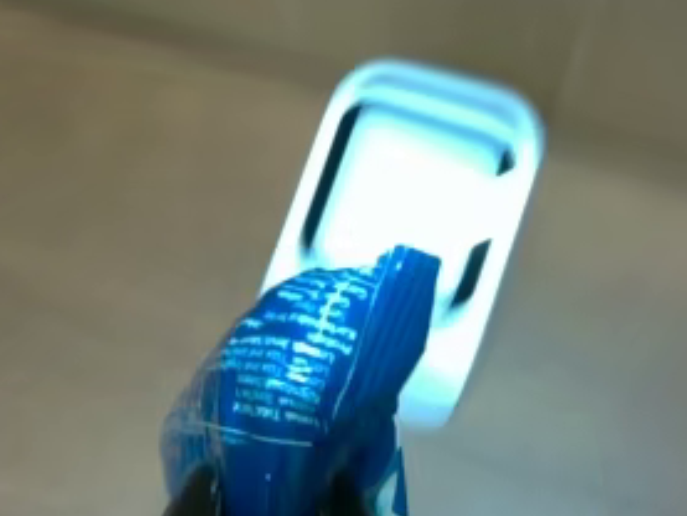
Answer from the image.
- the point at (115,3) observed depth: 18.1 inches
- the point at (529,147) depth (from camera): 13.0 inches
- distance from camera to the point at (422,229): 13.0 inches
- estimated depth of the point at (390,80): 13.4 inches
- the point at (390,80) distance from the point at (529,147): 2.5 inches
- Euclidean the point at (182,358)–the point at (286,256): 3.4 inches
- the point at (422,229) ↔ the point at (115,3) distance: 10.0 inches
